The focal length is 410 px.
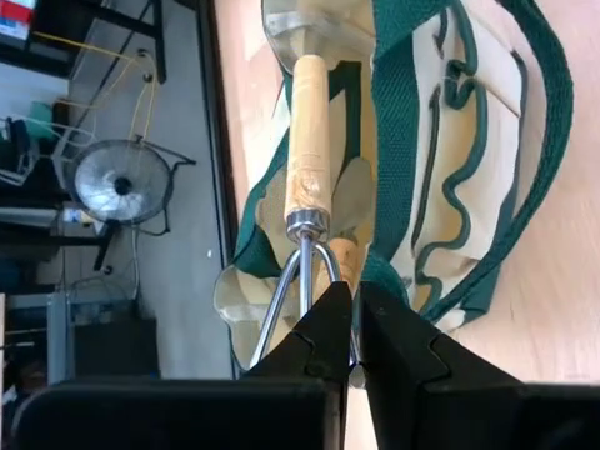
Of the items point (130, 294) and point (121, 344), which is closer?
point (121, 344)

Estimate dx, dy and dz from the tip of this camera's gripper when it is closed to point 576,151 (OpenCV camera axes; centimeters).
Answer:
(14.2, -6.1, 11.2)

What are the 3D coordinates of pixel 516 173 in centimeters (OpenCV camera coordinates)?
(13.0, -3.1, 23.7)

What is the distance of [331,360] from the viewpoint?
0.209ft

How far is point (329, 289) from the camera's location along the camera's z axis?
0.10m

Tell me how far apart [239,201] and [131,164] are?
203.8cm

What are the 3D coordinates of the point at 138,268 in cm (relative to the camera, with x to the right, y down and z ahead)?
(-112.9, 30.2, 285.9)

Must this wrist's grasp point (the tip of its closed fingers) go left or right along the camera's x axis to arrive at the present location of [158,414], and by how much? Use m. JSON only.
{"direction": "left", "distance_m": 0.026}

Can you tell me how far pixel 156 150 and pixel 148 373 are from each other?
4.314 ft

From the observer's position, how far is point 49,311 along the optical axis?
2.52 m

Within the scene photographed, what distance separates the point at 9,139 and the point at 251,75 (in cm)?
457.5

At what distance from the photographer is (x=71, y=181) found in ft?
7.50

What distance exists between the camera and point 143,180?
2326 millimetres

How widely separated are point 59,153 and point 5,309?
2.15 m

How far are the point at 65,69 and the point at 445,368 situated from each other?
5.49 meters

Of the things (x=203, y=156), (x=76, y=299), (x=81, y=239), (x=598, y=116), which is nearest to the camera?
(x=598, y=116)

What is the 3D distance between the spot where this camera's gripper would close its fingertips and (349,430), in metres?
0.27

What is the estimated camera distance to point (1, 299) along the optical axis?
239.8 centimetres

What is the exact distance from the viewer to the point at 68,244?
125.97 inches

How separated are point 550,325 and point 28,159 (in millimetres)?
4520

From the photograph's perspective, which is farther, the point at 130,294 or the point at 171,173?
the point at 130,294

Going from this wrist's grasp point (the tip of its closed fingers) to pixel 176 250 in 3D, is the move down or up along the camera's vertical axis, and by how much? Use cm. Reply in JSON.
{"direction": "down", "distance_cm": 13.3}

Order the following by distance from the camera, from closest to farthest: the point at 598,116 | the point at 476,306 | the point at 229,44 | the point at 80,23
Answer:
the point at 598,116
the point at 476,306
the point at 229,44
the point at 80,23

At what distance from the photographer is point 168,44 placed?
106.58 inches

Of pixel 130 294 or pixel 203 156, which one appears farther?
pixel 130 294

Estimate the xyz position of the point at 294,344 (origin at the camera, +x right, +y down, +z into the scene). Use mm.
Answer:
(-1, 20, 69)

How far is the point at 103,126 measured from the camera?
3623 mm
